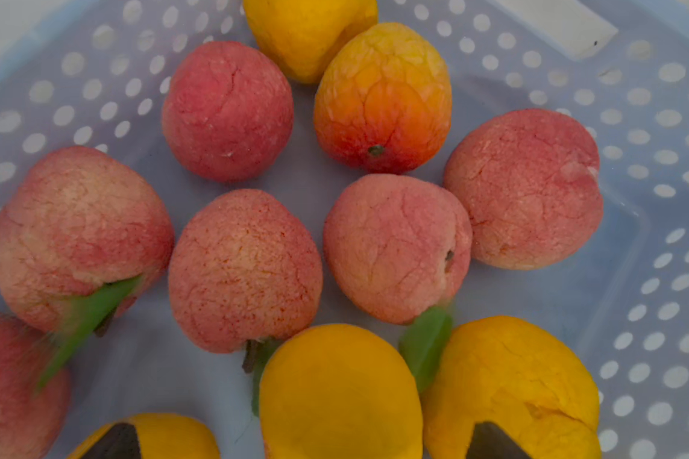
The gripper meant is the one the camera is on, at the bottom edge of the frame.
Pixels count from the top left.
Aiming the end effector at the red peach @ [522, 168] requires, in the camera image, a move up.
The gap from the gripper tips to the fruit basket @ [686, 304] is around 0.162 meters.
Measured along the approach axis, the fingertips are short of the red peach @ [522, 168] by 0.087 meters.
